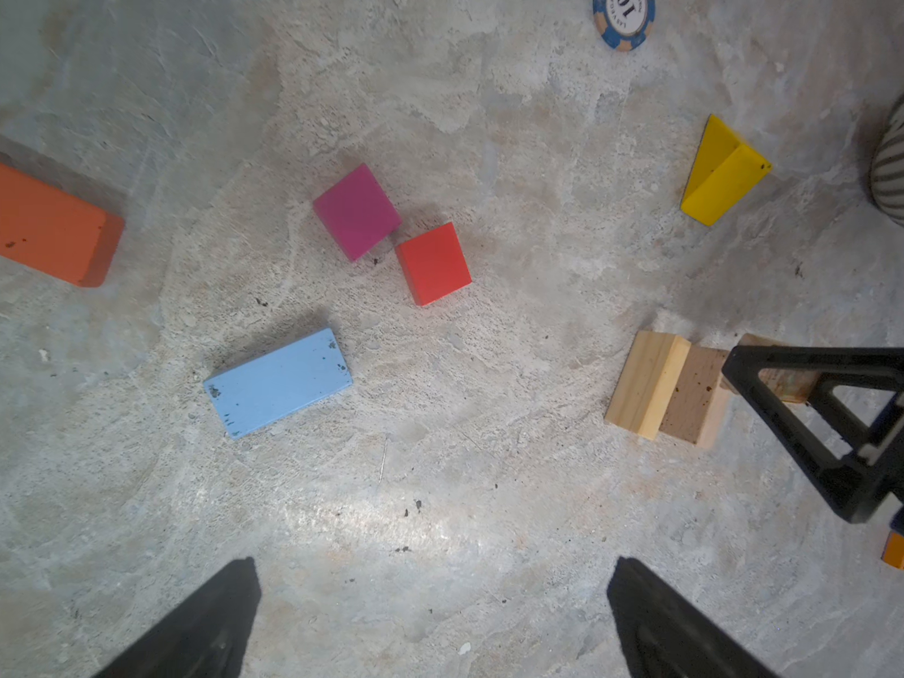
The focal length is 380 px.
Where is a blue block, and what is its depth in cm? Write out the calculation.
Position in the image: (292, 377)
Edges: (266, 355), (292, 413)
Size in the image = √((292 − 266)² + (413 − 355)²) = 64 px
Real size ≈ 2.8 cm
Depth = focal length × real size ÷ size in the image = 380 × 2.8 ÷ 64 = 16.6 cm
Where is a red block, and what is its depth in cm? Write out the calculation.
Position in the image: (432, 257)
Edges: (405, 277), (462, 253)
Size in the image = √((462 − 405)² + (277 − 253)²) = 62 px
Real size ≈ 3.2 cm
Depth = focal length × real size ÷ size in the image = 380 × 3.2 ÷ 62 = 19.6 cm
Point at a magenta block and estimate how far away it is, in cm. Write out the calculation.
Position in the image: (357, 213)
Edges: (330, 233), (384, 193)
Size in the image = √((384 − 330)² + (233 − 193)²) = 67 px
Real size ≈ 3.1 cm
Depth = focal length × real size ÷ size in the image = 380 × 3.1 ÷ 67 = 17.6 cm
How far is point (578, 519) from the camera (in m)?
0.259
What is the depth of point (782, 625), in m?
0.346
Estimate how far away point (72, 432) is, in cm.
16.9
